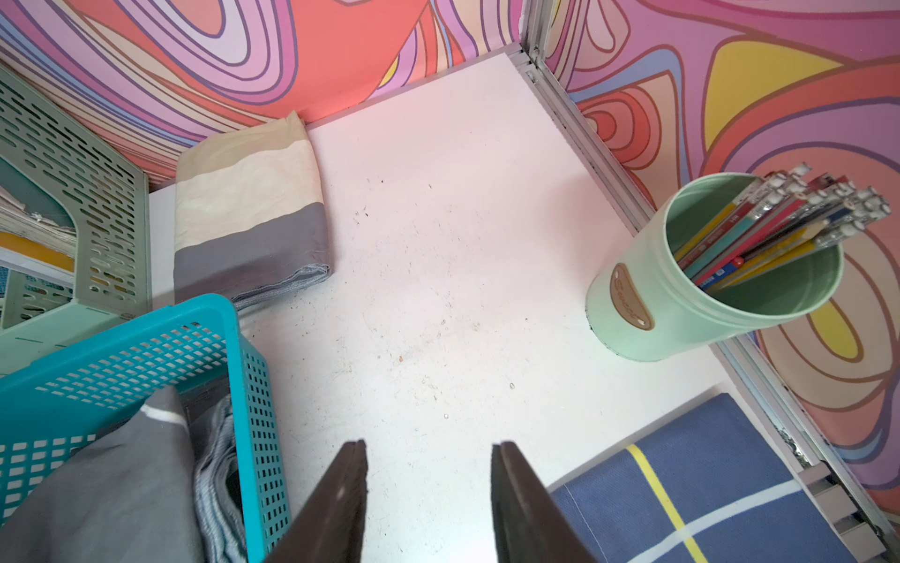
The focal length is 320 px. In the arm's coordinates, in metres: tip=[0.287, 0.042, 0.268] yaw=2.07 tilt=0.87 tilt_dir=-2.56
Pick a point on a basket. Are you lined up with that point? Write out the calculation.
Basket: pixel (82, 388)
Where the gripper would land if lowered straight down: (463, 437)
Gap right in the image ~ -0.395 m
Gap up in the image ~ 0.041 m
Image right, in the arm's axes = (cos(yaw), sin(yaw)) = (cos(2.07), sin(2.07)) = (-0.479, 0.878)
Image up, in the arm's axes = (-sin(yaw), cos(yaw)) = (-0.878, -0.479)
Move = gap right * image right + gap up * image up = -0.395 * (-0.479, 0.878) + 0.041 * (-0.878, -0.479) = (0.153, -0.366) m
New position = tip + move = (0.287, 0.042) + (0.153, -0.366) = (0.440, -0.324) m
Length of the move = sqrt(0.153**2 + (-0.366)**2) = 0.397 m
Lined up (within 0.02 m)? 0.397 >= 0.02, so no
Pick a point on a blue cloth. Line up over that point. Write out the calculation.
Blue cloth: pixel (714, 462)
Where the gripper would land if lowered straight down: (463, 437)
Gap right in the image ~ 0.232 m
Gap up in the image ~ -0.017 m
Image right, in the arm's axes = (cos(yaw), sin(yaw)) = (cos(2.07), sin(2.07)) = (-0.479, 0.878)
Image up, in the arm's axes = (-sin(yaw), cos(yaw)) = (-0.878, -0.479)
Move = gap right * image right + gap up * image up = 0.232 * (-0.479, 0.878) + (-0.017) * (-0.878, -0.479) = (-0.096, 0.212) m
New position = tip + move = (0.287, 0.042) + (-0.096, 0.212) = (0.191, 0.254) m
Length of the move = sqrt((-0.096)**2 + 0.212**2) = 0.233 m
Lined up already (within 0.02 m)? 0.233 >= 0.02, so no
